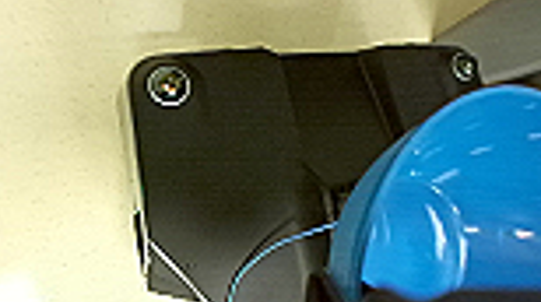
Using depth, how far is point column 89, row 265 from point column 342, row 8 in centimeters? 88.6
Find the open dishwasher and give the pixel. Can't see any open dishwasher.
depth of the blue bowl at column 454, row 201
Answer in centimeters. 18.4
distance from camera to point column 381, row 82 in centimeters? 56.5
